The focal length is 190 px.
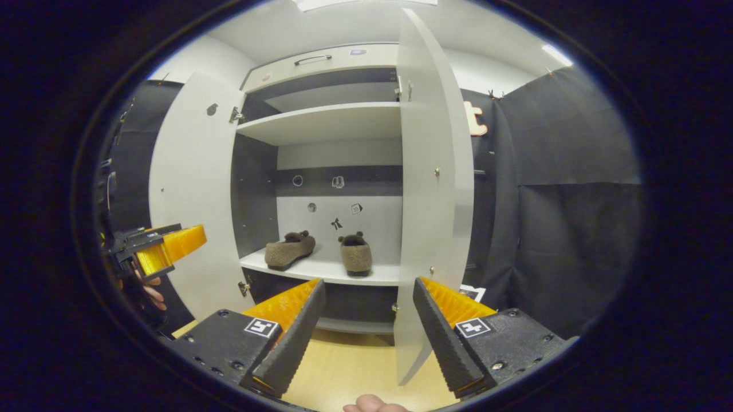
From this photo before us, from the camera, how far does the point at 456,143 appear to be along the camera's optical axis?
0.388 ft

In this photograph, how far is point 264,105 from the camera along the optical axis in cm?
48.3

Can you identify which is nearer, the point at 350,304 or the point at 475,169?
the point at 350,304

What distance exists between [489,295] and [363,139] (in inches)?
49.30

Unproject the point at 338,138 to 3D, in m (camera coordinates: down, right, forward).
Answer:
(-0.292, -0.105, 0.602)

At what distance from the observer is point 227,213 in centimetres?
39.6

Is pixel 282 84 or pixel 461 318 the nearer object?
pixel 461 318

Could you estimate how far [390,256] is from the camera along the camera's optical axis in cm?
55.7

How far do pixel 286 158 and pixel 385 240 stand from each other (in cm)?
53.6

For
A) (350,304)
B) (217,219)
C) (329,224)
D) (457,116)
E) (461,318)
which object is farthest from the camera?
(329,224)

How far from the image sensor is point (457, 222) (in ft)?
0.41

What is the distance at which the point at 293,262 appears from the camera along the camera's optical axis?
18.38 inches

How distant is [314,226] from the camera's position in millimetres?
690

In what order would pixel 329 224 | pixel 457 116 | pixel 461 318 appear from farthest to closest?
pixel 329 224, pixel 457 116, pixel 461 318

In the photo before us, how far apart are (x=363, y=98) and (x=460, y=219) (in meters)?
0.61

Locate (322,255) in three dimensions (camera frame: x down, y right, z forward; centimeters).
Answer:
(16.2, -14.6, 55.4)

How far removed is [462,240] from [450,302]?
0.05 metres

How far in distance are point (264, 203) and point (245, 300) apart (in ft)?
1.29

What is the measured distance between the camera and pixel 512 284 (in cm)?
80.1

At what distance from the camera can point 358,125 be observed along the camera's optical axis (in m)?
0.47

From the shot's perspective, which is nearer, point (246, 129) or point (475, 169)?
point (246, 129)

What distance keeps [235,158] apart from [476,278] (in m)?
1.31

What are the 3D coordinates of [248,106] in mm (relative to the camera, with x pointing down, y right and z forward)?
(-377, -381, 400)
